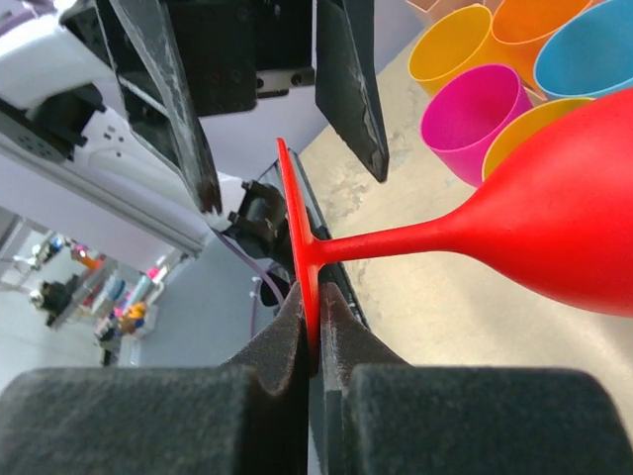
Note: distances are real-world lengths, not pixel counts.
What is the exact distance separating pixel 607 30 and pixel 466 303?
260 millimetres

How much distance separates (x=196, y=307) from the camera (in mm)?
823

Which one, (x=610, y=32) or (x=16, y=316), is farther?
(x=16, y=316)

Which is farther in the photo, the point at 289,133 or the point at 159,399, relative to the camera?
the point at 289,133

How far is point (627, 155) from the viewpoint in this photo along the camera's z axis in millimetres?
114

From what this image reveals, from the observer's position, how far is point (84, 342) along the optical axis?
314.2cm

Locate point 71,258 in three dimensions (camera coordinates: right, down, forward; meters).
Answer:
(-0.916, 0.080, 1.603)

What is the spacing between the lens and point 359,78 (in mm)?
165

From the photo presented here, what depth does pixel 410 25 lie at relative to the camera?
2.483 ft

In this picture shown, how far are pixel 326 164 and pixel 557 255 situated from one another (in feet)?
2.129

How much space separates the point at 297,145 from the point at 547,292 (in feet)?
2.551

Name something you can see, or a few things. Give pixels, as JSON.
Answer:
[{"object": "red wine glass", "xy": [605, 208]}]

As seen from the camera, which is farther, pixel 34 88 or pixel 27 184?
pixel 27 184

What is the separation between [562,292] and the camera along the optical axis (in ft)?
0.434

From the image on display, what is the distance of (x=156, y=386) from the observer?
33mm

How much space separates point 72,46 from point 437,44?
32.2 cm

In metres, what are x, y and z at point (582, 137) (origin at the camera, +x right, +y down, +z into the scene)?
(0.076, -0.029, 0.122)

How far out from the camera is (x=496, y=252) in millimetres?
133
